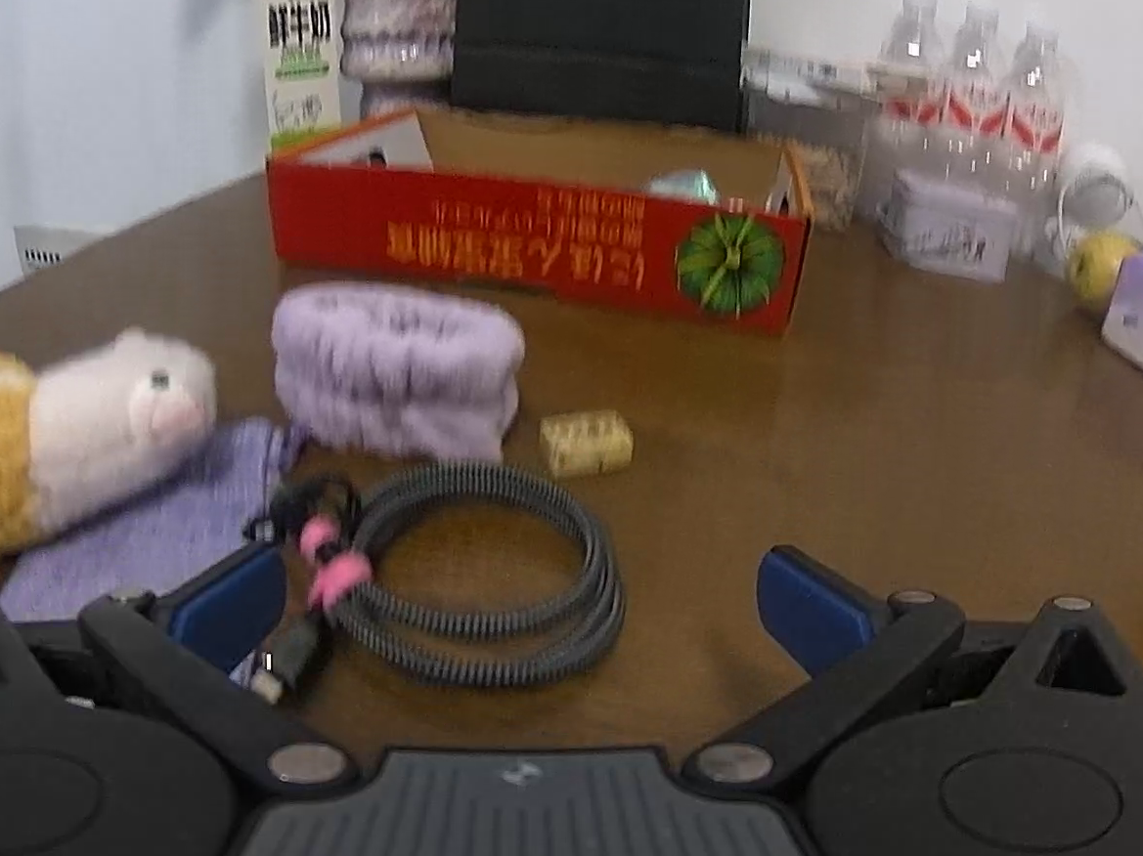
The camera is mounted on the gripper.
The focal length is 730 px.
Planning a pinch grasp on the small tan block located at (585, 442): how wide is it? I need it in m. 0.025 metres
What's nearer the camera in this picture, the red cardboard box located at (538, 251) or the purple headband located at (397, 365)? the purple headband
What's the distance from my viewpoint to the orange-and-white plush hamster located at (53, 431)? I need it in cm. 19.6 centimetres
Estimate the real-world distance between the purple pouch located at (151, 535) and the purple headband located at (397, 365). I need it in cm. 10.6 centimetres
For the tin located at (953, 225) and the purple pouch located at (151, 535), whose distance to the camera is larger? the tin
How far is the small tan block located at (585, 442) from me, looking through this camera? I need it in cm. 27.1 centimetres
